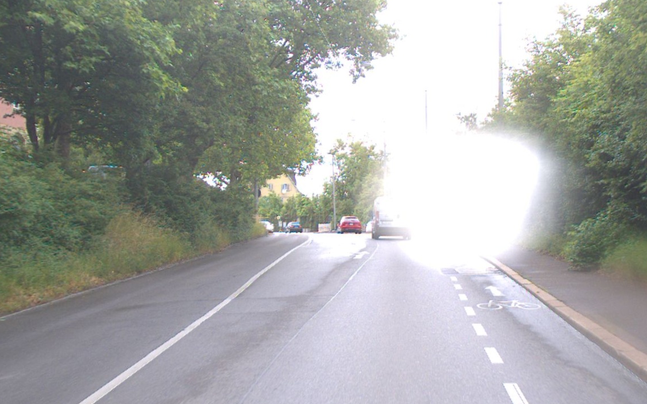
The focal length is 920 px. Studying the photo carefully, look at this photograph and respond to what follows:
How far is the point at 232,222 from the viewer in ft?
138

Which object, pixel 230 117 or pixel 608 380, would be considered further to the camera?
pixel 230 117

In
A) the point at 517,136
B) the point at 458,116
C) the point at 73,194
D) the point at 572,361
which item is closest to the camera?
the point at 572,361

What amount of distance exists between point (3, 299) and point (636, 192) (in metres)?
12.2

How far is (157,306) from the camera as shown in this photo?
51.0 feet

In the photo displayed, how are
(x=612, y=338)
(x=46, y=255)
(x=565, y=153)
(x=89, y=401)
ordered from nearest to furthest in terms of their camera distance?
(x=89, y=401)
(x=612, y=338)
(x=46, y=255)
(x=565, y=153)

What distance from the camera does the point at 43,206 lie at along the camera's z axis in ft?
56.4

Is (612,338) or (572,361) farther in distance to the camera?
(612,338)

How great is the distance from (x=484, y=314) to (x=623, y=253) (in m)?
5.87

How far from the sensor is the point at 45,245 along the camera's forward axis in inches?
731

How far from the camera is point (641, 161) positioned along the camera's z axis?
16871 mm

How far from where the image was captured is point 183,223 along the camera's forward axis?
1266 inches

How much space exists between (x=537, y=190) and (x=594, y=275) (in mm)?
15286

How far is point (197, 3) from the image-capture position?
25.4 meters

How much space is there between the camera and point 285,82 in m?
40.6

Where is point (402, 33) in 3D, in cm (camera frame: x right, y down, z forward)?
(385, -779, 4442)

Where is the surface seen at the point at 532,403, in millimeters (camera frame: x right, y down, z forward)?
(1644, 1521, 7151)

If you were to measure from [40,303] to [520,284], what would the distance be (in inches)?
344

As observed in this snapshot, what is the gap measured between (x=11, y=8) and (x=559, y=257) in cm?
1598

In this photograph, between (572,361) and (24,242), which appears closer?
(572,361)

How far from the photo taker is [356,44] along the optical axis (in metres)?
43.8

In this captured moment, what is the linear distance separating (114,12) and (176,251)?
27.5 feet

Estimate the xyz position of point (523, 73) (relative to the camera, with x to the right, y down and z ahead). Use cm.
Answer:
(605, -372, 2747)
